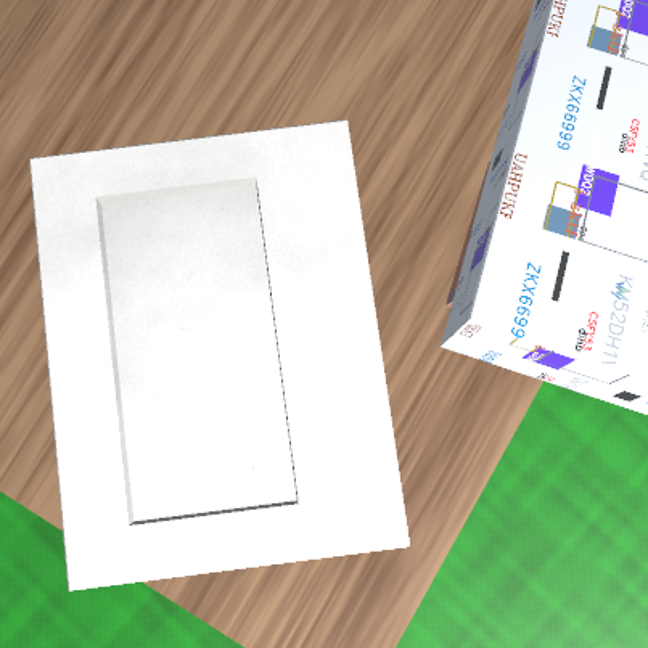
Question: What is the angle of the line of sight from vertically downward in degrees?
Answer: 7 degrees

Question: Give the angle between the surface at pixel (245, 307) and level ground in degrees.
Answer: 0 degrees

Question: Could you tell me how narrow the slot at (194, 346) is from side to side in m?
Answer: 0.052 meters

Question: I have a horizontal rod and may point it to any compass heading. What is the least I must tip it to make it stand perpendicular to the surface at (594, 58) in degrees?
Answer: 80 degrees

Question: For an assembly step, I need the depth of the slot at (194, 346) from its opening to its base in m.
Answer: 0.011 meters

